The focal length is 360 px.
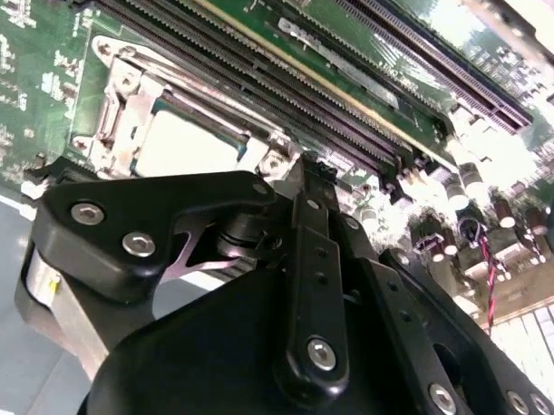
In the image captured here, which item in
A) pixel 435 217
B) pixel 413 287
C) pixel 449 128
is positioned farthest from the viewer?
pixel 435 217

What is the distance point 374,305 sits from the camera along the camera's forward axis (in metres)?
0.084

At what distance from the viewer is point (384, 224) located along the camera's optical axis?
186 mm

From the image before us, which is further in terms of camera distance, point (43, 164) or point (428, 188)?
point (43, 164)

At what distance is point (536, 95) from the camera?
128 millimetres

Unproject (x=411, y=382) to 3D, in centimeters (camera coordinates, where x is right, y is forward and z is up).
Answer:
(2.4, 6.5, -3.2)

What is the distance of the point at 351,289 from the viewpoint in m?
0.098

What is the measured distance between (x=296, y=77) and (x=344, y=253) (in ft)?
0.228

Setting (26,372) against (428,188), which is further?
(26,372)

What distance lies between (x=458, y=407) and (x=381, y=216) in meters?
0.123

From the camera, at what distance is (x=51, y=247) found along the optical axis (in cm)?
7.0

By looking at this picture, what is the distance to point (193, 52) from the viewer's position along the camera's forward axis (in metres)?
0.132

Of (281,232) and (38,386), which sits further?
(38,386)

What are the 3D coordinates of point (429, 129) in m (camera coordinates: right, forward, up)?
(0.054, 0.126, 0.028)

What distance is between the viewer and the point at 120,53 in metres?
0.138

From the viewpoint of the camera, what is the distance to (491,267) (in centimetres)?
15.7

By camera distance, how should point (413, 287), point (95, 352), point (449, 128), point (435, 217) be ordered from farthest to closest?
point (435, 217), point (449, 128), point (413, 287), point (95, 352)

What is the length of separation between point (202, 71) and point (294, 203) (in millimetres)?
65

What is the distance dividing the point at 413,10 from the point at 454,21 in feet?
0.047

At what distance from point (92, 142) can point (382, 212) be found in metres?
0.144

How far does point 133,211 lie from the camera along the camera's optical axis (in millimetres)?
80

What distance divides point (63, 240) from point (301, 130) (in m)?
0.105

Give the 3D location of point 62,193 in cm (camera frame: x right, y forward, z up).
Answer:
(-4.5, 7.5, 0.3)
